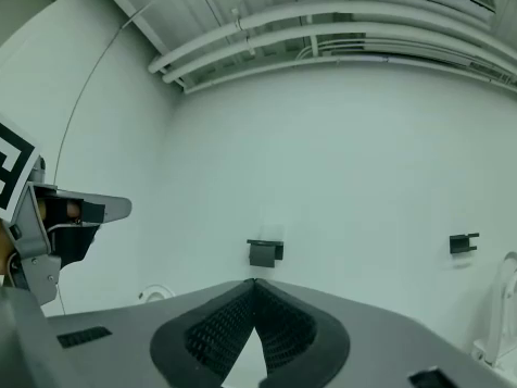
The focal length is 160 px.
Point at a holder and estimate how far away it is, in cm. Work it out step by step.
Location: (264, 250)
Opposite edges: (249, 252), (283, 254)
Apparent size = √((283 − 249)² + (254 − 252)²) = 34 px
Physical size ≈ 17.1 cm
Depth = focal length × physical size / apparent size = 160 × 17.1 / 34 = 80.5 cm
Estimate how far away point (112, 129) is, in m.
0.94
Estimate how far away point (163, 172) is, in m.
1.29
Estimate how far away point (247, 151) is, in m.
1.07
